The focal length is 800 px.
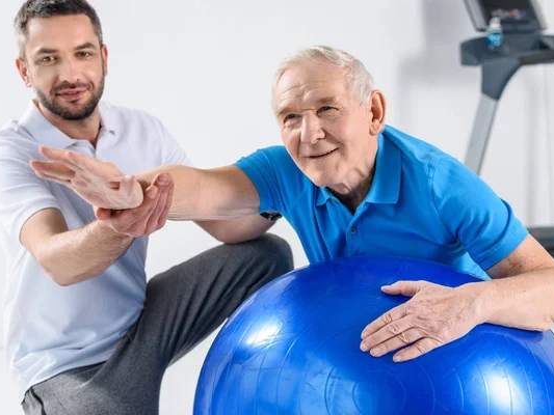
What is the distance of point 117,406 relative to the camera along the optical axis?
1.99 meters

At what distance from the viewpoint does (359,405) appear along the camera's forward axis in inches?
52.4

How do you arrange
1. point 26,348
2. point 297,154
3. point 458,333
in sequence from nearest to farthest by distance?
point 458,333 → point 297,154 → point 26,348

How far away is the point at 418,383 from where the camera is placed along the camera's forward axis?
4.38ft

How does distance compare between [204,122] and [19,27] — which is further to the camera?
[204,122]

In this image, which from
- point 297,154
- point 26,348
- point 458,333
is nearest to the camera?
point 458,333

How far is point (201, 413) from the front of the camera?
158 centimetres

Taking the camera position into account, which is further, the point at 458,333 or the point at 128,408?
the point at 128,408

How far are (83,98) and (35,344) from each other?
25.6 inches

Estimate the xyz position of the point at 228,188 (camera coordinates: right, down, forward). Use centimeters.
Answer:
(-11, -4, 186)

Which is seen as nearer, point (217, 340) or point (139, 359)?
point (217, 340)

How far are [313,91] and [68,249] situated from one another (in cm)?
64

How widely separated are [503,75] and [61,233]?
259 cm

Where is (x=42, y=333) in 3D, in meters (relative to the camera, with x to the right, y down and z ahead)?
(-0.60, 0.32, 2.04)

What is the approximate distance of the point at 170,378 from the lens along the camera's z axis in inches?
117

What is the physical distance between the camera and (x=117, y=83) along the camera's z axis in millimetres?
3435

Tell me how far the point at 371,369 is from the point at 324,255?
59 centimetres

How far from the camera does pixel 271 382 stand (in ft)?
4.60

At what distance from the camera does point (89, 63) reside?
6.91ft

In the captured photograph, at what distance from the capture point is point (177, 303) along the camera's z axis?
7.13ft

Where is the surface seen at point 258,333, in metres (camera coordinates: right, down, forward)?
(-0.04, 0.24, 1.50)

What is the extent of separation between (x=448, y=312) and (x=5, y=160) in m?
1.16

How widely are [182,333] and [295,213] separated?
20.5 inches
